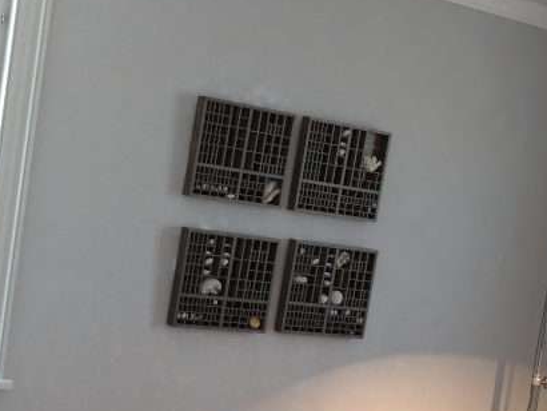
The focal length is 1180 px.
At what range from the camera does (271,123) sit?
5.07 meters

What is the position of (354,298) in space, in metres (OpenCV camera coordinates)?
(0.37, 0.42, 5.39)

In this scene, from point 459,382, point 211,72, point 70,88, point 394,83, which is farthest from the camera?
point 459,382

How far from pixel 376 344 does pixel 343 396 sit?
30cm

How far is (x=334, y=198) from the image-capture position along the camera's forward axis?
209 inches

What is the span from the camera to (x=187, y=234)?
15.9 ft

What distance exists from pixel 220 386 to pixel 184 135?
43.0 inches

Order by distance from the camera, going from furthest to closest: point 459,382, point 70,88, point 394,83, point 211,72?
1. point 459,382
2. point 394,83
3. point 211,72
4. point 70,88

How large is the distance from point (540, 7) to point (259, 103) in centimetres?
168

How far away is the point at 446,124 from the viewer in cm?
570

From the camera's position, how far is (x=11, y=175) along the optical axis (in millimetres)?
4444

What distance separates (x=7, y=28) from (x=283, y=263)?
159 centimetres

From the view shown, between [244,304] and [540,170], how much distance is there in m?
1.89

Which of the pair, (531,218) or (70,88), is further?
(531,218)

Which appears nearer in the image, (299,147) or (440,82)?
(299,147)

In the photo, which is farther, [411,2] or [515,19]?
[515,19]

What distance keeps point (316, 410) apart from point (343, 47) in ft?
5.38

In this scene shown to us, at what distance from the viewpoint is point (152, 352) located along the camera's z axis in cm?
487

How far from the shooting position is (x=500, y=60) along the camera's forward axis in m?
5.87

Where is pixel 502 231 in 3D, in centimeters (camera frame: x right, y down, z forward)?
(114, 13, 596)

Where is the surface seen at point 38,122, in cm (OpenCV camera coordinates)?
(-90, -32, 451)

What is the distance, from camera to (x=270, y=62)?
5104mm

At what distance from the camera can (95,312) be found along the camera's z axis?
4704 mm
